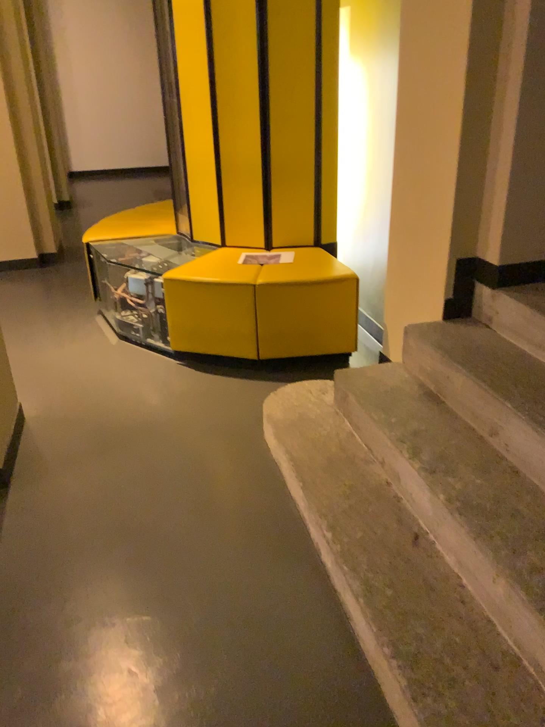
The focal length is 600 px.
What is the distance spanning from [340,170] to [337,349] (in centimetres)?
100

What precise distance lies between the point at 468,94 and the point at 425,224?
559mm

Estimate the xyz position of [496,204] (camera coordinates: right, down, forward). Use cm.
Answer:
(83, -56, 222)

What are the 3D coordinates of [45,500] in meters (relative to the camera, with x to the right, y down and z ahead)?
(-0.83, 0.53, 2.22)

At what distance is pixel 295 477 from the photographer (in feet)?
6.89

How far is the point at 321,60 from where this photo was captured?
312 cm

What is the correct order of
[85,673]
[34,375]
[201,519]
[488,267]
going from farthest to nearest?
1. [34,375]
2. [488,267]
3. [201,519]
4. [85,673]

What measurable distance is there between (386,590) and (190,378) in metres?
1.77

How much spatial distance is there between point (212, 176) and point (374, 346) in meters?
1.35

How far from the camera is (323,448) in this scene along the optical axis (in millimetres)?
2227

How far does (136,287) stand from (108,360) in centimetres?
46

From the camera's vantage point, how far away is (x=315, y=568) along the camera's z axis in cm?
186

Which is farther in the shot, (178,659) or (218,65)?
(218,65)

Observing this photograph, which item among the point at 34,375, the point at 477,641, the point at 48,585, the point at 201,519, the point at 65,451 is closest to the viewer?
the point at 477,641

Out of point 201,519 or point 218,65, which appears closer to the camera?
point 201,519

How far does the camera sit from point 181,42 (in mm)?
3201

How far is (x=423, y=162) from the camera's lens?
2.48 metres

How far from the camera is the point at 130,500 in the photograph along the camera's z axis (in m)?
2.21

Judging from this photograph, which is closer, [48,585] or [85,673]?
[85,673]

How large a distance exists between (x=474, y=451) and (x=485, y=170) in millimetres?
1047

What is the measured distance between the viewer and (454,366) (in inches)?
83.4

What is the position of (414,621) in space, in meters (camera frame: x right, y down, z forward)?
(0.36, 0.66, 1.50)

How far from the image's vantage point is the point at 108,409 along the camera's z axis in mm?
2834
